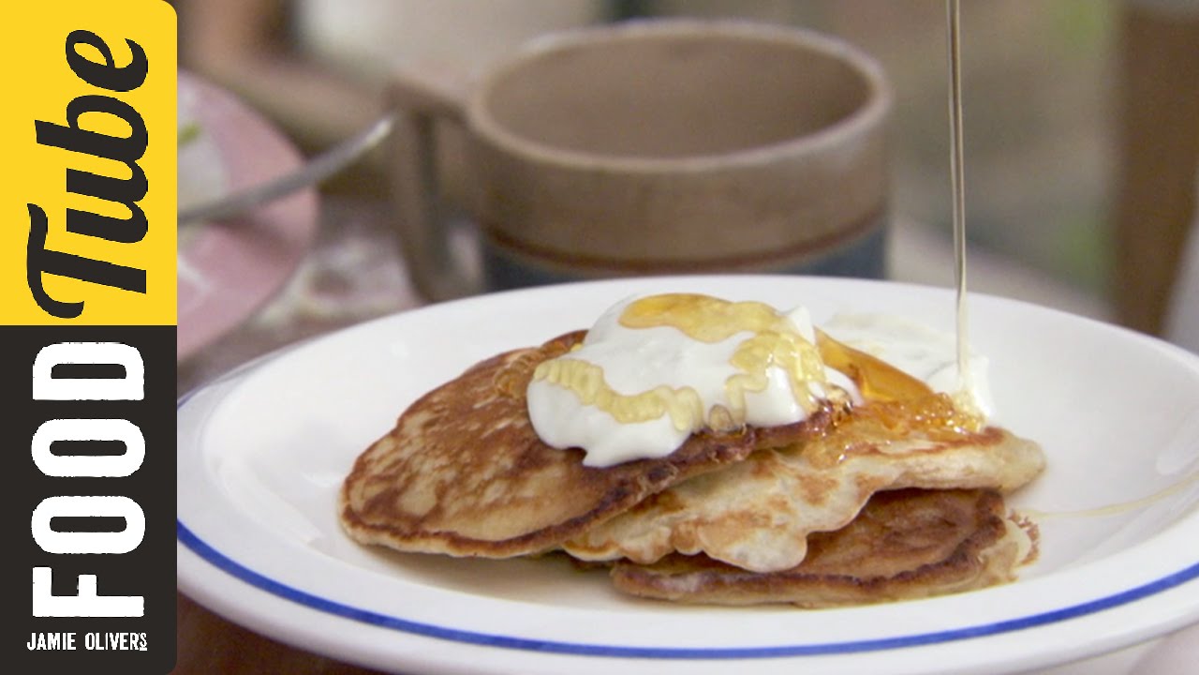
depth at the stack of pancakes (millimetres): 460
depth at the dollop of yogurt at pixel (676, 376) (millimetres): 464
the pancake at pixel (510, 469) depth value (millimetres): 468
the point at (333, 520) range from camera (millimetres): 487
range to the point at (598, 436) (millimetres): 458
